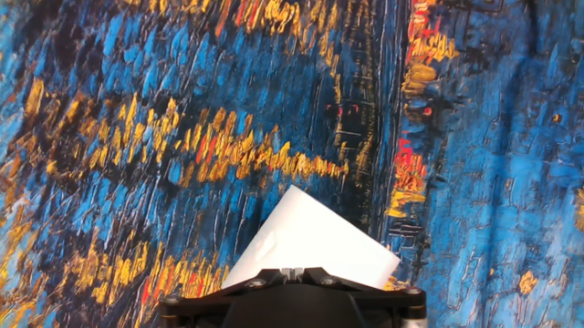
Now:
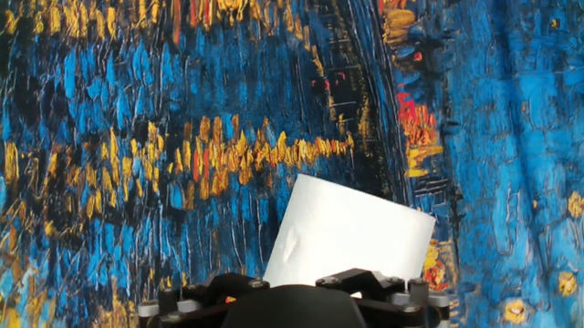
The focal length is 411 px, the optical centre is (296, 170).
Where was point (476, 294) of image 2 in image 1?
out of view
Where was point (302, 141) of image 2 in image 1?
[303, 155]
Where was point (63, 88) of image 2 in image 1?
[102, 45]
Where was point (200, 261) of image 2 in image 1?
[179, 235]
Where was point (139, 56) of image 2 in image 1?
[179, 37]
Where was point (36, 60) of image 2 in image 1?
[86, 13]
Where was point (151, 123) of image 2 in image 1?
[172, 99]
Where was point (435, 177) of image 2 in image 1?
[411, 222]
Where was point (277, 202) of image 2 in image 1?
[264, 203]
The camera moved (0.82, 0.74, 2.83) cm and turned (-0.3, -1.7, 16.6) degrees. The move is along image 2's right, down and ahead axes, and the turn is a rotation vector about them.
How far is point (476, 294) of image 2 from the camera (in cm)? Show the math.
Same point in image 1: out of view, so can't triangulate
Depth ≈ 41.2 cm
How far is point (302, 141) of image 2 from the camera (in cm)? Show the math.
Same point in image 1: (303, 155)
Lens distortion: small
Corrected for the turn = (303, 155) rotated by (0.3, 1.7, -16.6) degrees = (310, 150)
Disparity in y = 150 - 141 = 9 px, too small to triangulate
Depth ≈ 38.5 cm
